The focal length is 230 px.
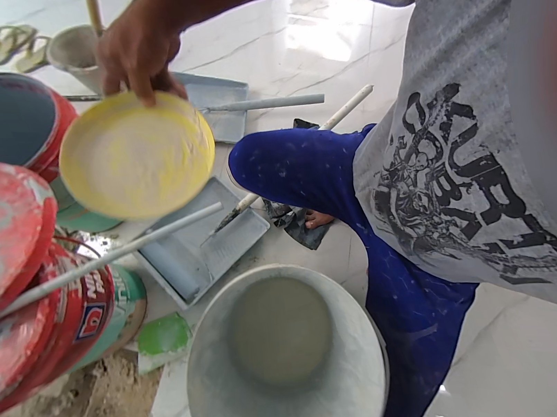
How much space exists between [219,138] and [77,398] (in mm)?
1016

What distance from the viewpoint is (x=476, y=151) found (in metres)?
0.198

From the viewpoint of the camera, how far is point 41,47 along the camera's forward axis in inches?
37.73

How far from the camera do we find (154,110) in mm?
332

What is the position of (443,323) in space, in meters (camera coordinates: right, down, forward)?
(0.323, 0.225, 0.457)

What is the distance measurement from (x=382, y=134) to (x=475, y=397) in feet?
2.788

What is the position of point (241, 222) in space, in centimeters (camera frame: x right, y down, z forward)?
(-12.4, 4.8, 79.0)

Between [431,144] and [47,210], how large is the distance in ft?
1.928

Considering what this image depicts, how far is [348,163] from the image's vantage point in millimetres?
469

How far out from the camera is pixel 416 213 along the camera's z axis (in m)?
0.307

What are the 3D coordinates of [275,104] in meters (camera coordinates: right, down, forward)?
(-0.010, -0.389, 0.866)

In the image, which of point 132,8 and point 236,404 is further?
point 236,404

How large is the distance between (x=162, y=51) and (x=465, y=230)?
0.402 meters

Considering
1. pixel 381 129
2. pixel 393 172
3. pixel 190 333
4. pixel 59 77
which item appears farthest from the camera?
pixel 59 77

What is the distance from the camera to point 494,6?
0.528 feet

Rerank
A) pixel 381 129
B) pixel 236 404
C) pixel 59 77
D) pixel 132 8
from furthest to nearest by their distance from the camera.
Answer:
pixel 59 77 → pixel 236 404 → pixel 381 129 → pixel 132 8

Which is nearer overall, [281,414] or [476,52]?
[476,52]

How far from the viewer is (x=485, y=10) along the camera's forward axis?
0.543 feet

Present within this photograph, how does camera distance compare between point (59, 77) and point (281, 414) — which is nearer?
point (281, 414)

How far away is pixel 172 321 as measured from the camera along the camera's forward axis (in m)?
0.716

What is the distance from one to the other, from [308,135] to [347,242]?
1.453 feet

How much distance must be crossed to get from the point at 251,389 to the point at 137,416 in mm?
406

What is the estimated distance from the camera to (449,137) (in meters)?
0.225
